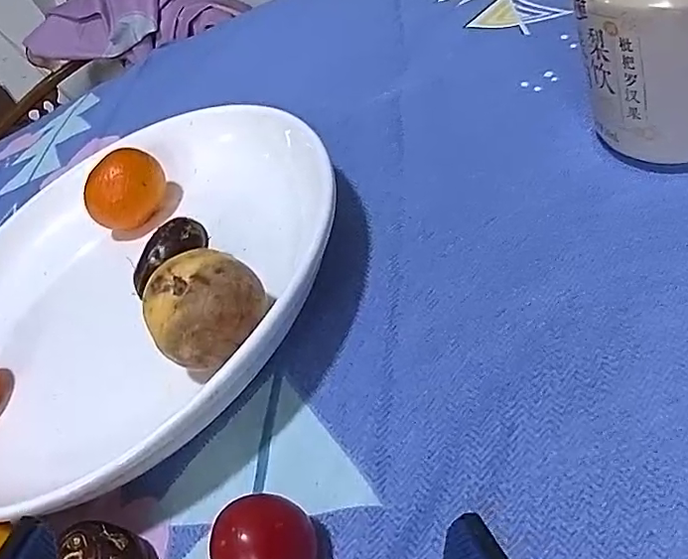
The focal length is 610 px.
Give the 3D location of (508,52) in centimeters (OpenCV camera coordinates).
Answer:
(10.0, -13.5, 33.7)

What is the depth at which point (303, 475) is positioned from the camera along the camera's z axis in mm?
192

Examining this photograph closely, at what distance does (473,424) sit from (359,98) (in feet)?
0.747

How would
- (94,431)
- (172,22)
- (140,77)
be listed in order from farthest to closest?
(172,22), (140,77), (94,431)

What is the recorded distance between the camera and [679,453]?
15.1 cm

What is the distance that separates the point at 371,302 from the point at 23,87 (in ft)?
4.928

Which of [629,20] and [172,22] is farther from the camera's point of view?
[172,22]

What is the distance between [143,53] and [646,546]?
3.664 ft

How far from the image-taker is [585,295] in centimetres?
20.4

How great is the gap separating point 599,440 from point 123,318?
0.214m

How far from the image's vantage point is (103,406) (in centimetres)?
23.9

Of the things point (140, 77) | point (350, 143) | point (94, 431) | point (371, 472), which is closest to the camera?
point (371, 472)

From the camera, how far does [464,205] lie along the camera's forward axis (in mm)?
258

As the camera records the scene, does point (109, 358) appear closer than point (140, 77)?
Yes

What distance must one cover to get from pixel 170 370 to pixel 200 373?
0.020 metres

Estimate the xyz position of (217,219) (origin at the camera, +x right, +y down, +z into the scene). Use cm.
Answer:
(-6.3, -3.1, 30.4)

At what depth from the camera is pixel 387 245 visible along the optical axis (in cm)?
25.7

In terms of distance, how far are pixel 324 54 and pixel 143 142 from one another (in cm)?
14.7

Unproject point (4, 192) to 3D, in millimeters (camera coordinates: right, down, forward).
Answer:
(-304, -89, 494)

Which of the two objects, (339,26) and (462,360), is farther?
(339,26)

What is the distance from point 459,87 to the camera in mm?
325

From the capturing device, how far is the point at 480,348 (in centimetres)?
20.4

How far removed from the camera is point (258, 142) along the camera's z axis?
0.306 m
